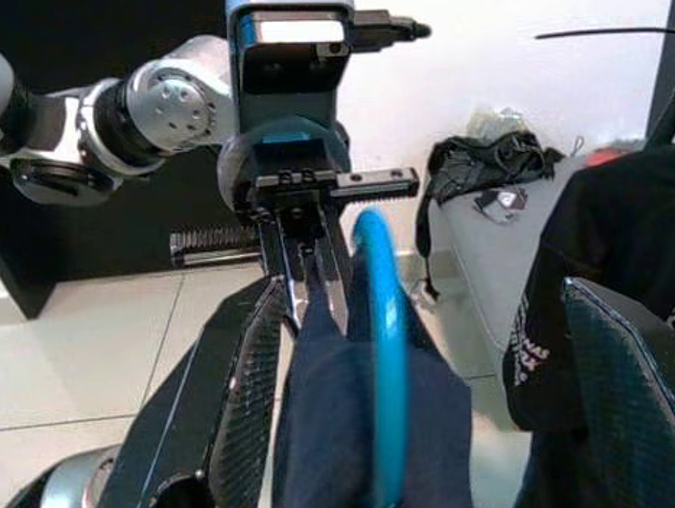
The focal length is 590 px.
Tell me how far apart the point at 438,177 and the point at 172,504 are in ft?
3.836

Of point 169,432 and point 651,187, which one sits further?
point 651,187

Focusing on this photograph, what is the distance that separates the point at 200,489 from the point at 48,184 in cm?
33.5

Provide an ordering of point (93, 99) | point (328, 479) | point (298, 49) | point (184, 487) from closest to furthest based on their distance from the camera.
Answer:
point (184, 487) → point (328, 479) → point (298, 49) → point (93, 99)

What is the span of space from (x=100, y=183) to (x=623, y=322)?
0.346 meters

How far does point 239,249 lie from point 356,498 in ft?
0.507

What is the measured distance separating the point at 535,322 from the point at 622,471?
0.448 m

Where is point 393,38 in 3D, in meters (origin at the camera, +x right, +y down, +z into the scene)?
(0.023, -0.090, 0.235)

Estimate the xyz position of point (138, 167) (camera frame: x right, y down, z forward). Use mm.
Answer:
(-122, -54, 363)

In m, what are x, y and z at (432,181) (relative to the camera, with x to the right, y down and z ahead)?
(0.202, -0.155, 1.215)

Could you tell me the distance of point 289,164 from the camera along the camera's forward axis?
24.4 centimetres

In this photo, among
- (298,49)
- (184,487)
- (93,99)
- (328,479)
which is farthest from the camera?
(93,99)

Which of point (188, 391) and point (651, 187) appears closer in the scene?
point (188, 391)

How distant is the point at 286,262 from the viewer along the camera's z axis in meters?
0.227

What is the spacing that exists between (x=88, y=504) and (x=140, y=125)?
0.267m

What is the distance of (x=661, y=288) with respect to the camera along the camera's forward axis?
0.407 m

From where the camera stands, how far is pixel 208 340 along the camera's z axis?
0.291ft

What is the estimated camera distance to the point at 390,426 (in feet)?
0.337

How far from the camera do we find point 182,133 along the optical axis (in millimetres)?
322

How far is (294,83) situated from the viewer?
0.223m

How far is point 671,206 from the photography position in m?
0.384

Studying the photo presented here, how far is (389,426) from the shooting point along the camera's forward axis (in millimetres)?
103
